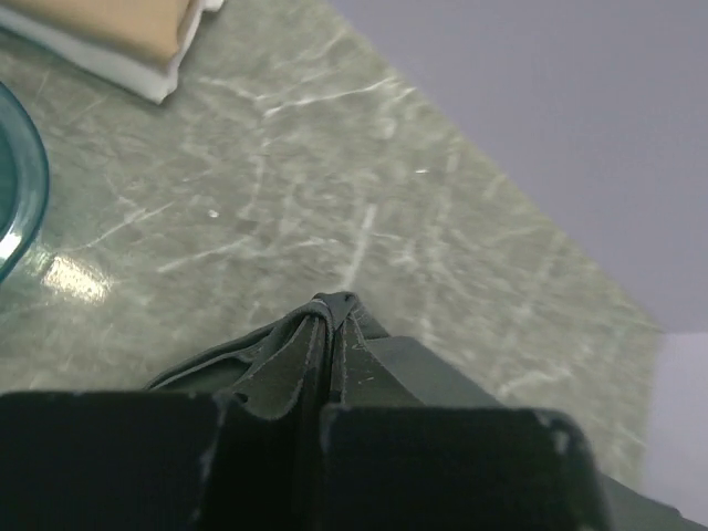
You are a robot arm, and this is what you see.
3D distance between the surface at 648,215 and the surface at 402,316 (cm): 37.2
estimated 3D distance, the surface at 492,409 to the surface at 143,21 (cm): 33.9
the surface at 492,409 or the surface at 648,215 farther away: surface at 648,215
